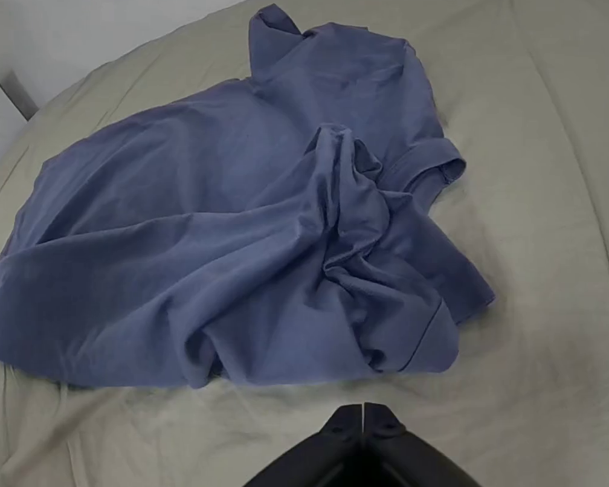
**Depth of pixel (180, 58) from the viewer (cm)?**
Approx. 57.8 centimetres.

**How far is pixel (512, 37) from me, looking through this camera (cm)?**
Approx. 28.5 centimetres.

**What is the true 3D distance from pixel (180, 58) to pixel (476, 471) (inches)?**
Approx. 28.4 inches.

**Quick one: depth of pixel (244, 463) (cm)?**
Approx. 15.3 centimetres.

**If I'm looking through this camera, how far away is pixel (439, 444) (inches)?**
Approx. 5.1 inches.

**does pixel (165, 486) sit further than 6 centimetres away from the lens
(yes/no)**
Yes.

